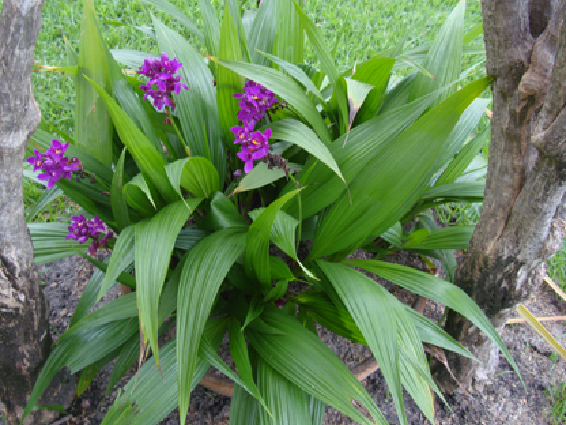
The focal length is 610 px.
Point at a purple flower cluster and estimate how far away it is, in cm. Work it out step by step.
Position in the image: (249, 121)
Edge pixels: (248, 172), (256, 83)
Span in pixels = √((256 − 248)² + (172 − 83)²) = 89 px
Real span ≈ 13.3 cm
Depth = focal length × real span ÷ span in pixels = 610 × 13.3 ÷ 89 = 91.2 cm
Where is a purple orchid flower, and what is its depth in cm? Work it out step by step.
Position in the image: (161, 81)
Edge pixels: (159, 56), (163, 106)
Span in pixels = √((163 − 159)² + (106 − 56)²) = 50 px
Real span ≈ 7.5 cm
Depth = focal length × real span ÷ span in pixels = 610 × 7.5 ÷ 50 = 91.5 cm
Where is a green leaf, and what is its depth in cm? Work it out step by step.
Position in the image: (202, 300)
Edge pixels: (181, 422), (221, 230)
Span in pixels = √((221 − 181)² + (422 − 230)²) = 196 px
Real span ≈ 27.0 cm
Depth = focal length × real span ÷ span in pixels = 610 × 27.0 ÷ 196 = 84.0 cm
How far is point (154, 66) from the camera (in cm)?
90.7
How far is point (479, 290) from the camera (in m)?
0.95
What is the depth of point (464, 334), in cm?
100.2
